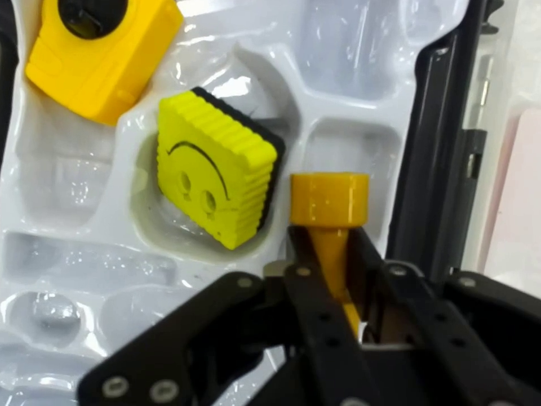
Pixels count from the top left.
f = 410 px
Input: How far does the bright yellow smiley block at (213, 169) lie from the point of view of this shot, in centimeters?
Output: 15.2 cm
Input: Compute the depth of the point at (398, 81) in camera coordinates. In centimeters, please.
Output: 17.2 cm
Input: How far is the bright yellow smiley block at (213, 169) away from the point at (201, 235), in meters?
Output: 0.044 m
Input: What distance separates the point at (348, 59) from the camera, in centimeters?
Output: 18.5 cm
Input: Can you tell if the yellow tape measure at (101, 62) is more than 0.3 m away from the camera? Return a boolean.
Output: false
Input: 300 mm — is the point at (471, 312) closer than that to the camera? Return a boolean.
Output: true
